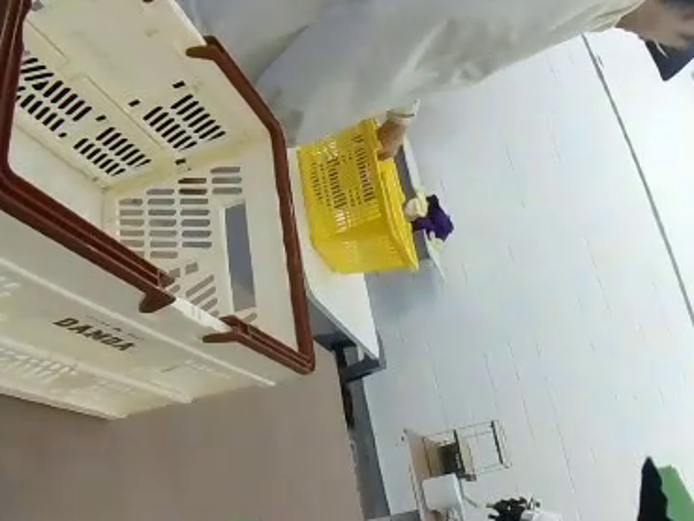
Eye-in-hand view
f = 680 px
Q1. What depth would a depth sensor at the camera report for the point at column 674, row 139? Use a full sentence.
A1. From where the picture was taken, the point at column 674, row 139 is about 14.9 feet away.

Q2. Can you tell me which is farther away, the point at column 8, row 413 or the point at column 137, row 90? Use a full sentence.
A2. In this photo, of the point at column 8, row 413 and the point at column 137, row 90, the more distant one is the point at column 137, row 90.

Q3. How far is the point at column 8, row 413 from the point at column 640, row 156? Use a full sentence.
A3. In the real scene, the point at column 8, row 413 and the point at column 640, row 156 are separated by 16.0 feet, point to point.

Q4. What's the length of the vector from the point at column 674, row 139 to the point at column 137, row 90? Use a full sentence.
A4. The real-world distance between the point at column 674, row 139 and the point at column 137, row 90 is approximately 15.7 feet.

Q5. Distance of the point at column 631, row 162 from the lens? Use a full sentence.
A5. The camera is separated from the point at column 631, row 162 by 15.2 feet.

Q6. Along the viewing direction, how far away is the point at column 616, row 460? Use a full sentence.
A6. Seen from the camera, the point at column 616, row 460 lies at a depth of 13.8 feet.

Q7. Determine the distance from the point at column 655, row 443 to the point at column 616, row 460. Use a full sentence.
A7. distance from the point at column 655, row 443 to the point at column 616, row 460 is roughly 1.0 feet

